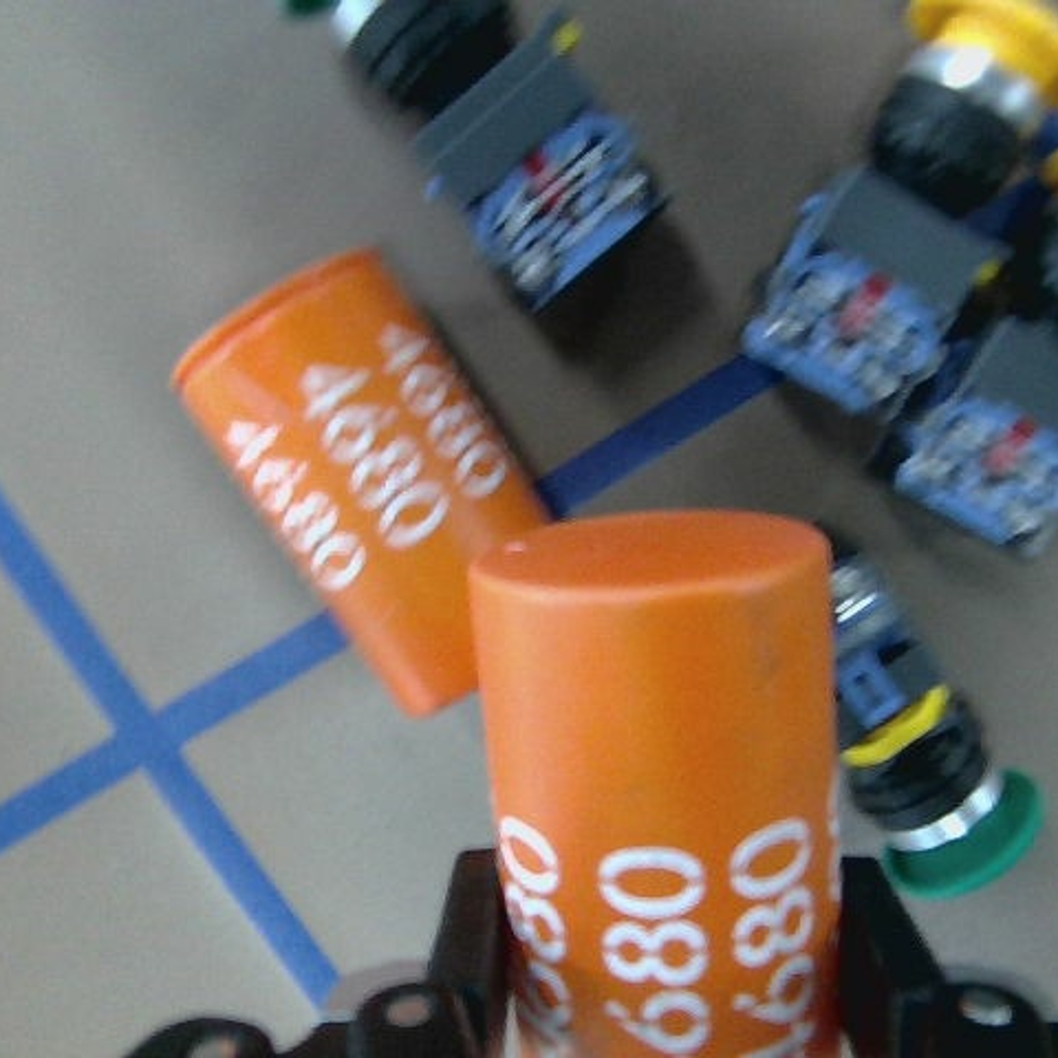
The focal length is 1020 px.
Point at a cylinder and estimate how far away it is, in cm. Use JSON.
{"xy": [660, 750], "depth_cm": 11.2}
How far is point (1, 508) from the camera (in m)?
0.219
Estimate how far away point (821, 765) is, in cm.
12.3
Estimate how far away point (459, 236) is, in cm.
21.4
